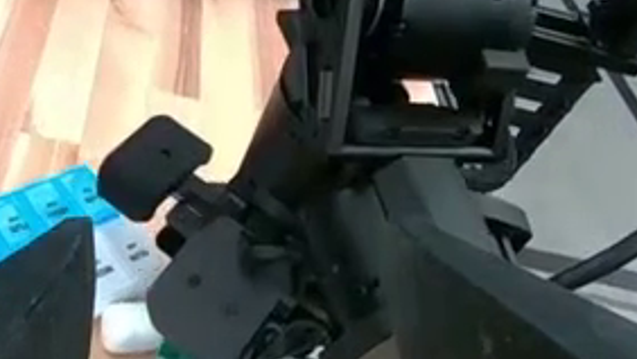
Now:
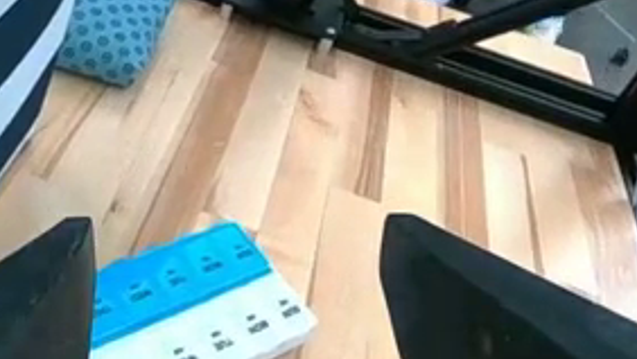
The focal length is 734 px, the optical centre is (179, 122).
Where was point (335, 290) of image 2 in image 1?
hidden
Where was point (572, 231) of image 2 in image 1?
hidden
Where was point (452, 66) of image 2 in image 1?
out of view
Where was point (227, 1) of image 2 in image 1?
out of view
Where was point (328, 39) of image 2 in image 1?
out of view
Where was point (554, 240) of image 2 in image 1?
hidden
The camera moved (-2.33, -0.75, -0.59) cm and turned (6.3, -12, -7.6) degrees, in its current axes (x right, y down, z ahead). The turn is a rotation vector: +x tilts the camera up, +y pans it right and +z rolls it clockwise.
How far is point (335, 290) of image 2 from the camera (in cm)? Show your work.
In image 1: hidden, so can't triangulate
Depth ≈ 51.3 cm
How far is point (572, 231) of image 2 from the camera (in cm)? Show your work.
In image 1: hidden, so can't triangulate
Depth ≈ 62.4 cm
